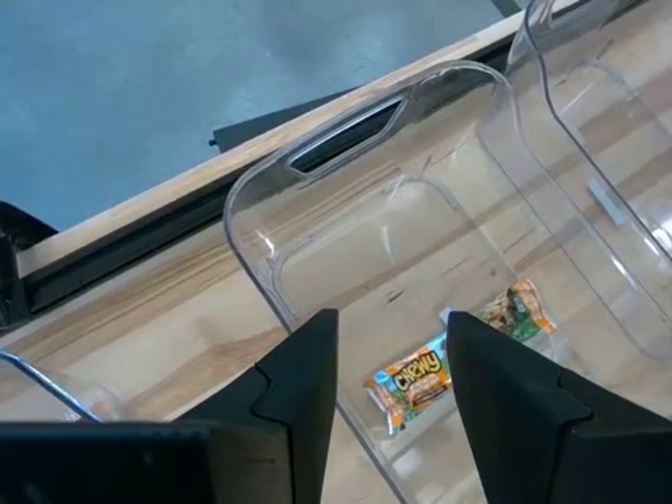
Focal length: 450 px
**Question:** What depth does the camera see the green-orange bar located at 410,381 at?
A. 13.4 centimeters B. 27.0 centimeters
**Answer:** B. 27.0 centimeters

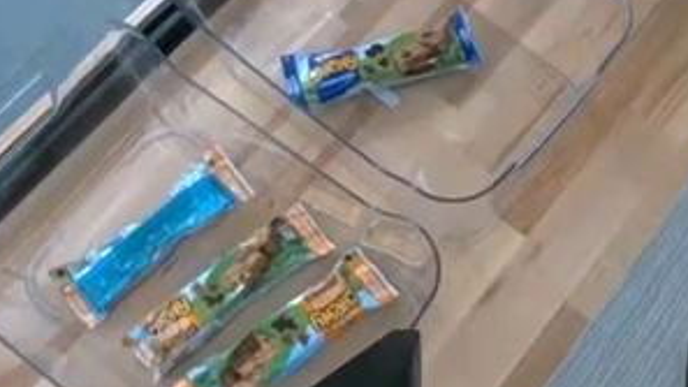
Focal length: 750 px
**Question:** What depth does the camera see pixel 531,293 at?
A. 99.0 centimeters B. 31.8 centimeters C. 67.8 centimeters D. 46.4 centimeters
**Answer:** D. 46.4 centimeters

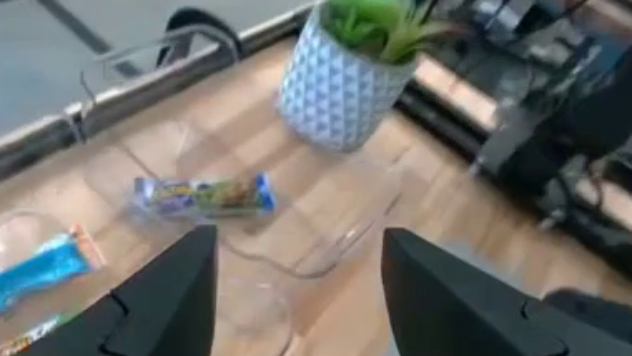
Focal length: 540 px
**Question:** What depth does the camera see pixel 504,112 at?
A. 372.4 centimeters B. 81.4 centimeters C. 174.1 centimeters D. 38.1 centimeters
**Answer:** B. 81.4 centimeters

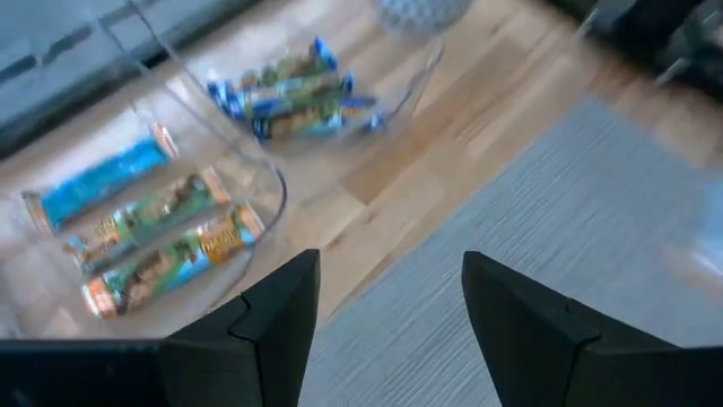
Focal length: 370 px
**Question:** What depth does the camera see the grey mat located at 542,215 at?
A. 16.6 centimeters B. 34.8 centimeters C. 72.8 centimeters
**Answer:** B. 34.8 centimeters

